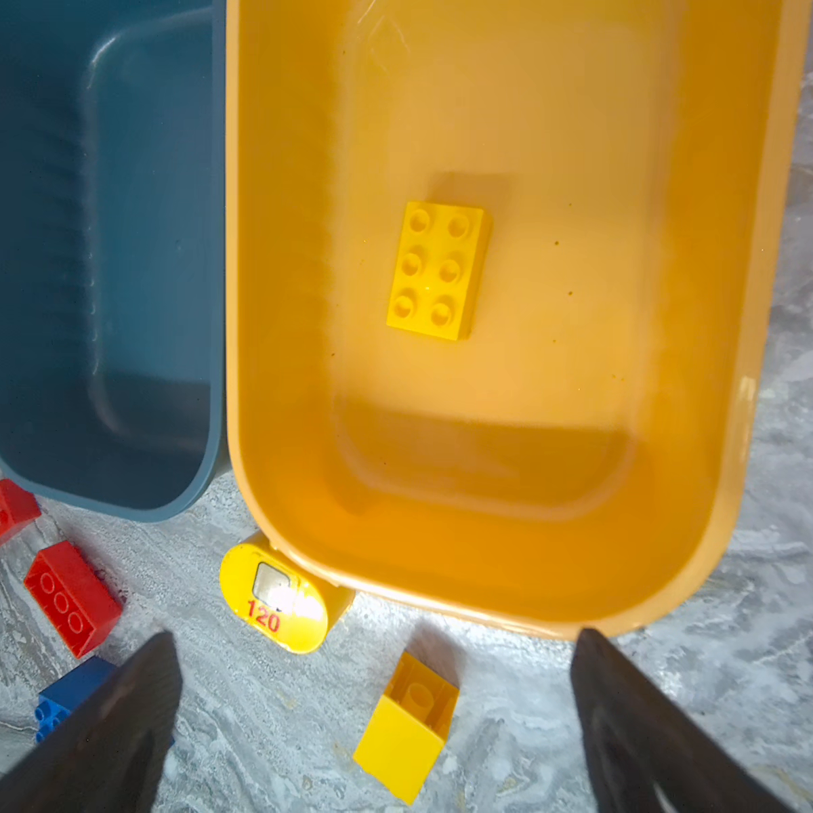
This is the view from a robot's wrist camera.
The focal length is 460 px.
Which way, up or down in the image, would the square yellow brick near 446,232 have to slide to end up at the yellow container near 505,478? down
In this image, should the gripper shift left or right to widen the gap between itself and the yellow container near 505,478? left
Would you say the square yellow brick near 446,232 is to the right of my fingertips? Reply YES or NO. YES
